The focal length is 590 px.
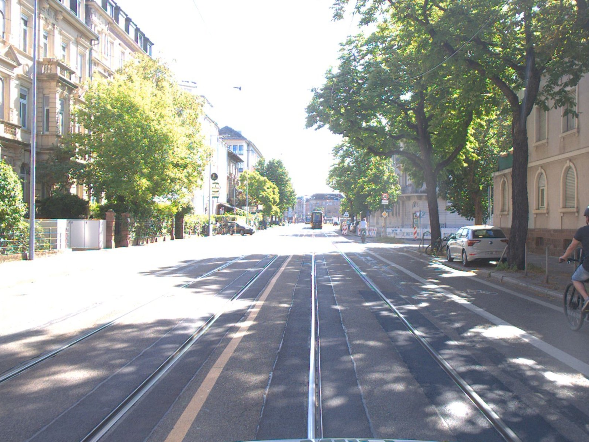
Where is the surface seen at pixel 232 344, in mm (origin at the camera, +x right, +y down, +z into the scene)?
(-774, 1467, 7455)

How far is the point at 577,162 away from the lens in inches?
921

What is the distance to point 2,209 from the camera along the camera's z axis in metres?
18.5

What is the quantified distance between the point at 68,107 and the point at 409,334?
32.3 meters

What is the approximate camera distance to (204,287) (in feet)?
44.5

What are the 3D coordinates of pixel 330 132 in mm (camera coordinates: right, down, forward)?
(1956, -4612, 32526)

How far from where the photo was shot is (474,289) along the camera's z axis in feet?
46.4

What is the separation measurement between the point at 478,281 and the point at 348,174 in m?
59.5

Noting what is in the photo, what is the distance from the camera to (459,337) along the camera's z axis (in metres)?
8.04

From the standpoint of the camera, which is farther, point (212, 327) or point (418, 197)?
point (418, 197)

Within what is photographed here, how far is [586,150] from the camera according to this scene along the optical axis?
22380 mm

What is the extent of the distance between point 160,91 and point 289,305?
982 inches

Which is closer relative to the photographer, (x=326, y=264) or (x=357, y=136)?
(x=326, y=264)

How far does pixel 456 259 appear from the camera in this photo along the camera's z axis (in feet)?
83.8

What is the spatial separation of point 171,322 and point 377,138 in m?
23.7

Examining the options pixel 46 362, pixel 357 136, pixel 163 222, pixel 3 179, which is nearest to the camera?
pixel 46 362

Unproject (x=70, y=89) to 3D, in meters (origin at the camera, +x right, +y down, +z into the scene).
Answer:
(-13.29, -7.45, 35.86)

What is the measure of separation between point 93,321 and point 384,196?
142ft

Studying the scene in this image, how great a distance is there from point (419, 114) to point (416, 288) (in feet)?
56.0

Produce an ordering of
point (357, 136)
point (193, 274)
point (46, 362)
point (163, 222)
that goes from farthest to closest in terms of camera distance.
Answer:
point (163, 222) → point (357, 136) → point (193, 274) → point (46, 362)

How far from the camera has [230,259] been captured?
23516 millimetres

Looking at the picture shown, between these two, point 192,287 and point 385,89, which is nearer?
point 192,287

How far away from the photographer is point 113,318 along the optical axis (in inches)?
368
